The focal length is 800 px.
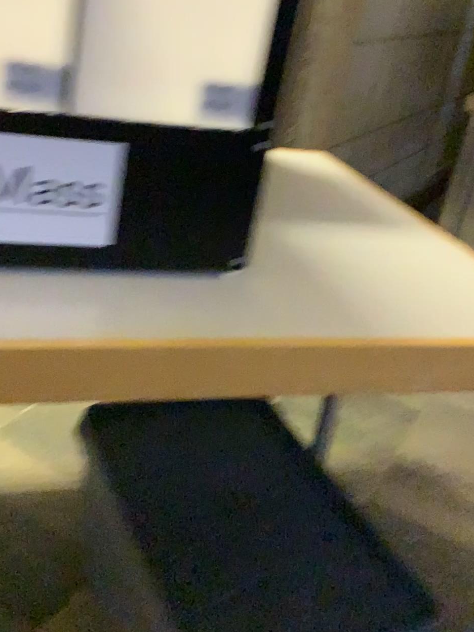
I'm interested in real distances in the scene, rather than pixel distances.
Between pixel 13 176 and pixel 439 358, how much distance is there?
0.56 metres

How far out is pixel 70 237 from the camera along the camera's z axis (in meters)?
0.95

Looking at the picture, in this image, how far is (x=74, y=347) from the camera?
2.75ft

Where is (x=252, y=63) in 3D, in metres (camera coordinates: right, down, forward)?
(0.02, -0.30, 0.93)

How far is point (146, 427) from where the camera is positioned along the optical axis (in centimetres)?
145

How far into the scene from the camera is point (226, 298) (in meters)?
1.00

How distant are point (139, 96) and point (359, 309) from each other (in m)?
0.39

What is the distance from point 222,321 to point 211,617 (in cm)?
41

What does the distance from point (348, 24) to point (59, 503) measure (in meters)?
1.55

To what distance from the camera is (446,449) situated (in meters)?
2.21

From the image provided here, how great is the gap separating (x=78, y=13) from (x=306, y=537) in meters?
0.84

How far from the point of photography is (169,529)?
122 cm

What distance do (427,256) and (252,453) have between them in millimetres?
455

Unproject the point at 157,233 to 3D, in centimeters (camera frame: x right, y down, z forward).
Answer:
(-10, -10, 99)

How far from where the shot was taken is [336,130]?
8.62 ft

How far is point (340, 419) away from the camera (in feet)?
7.34

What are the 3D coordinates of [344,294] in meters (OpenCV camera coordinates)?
(0.14, -0.03, 1.08)

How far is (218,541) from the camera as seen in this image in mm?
1223
